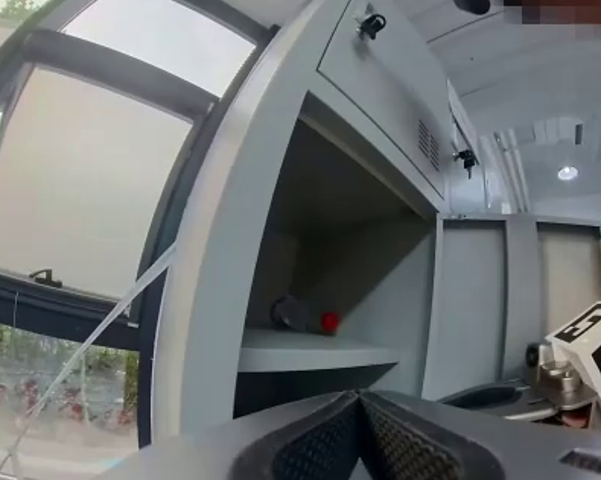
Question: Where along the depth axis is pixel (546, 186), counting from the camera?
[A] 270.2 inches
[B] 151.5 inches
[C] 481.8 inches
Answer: B

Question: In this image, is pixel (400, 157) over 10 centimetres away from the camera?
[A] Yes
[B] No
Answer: A

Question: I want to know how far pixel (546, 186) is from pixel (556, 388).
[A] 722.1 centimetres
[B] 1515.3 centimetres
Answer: A

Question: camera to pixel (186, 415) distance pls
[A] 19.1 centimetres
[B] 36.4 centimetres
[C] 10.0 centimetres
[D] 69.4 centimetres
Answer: C

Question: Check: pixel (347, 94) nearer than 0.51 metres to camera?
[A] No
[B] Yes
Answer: B

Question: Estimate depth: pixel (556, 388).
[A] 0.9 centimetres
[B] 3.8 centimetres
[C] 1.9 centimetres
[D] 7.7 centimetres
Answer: D

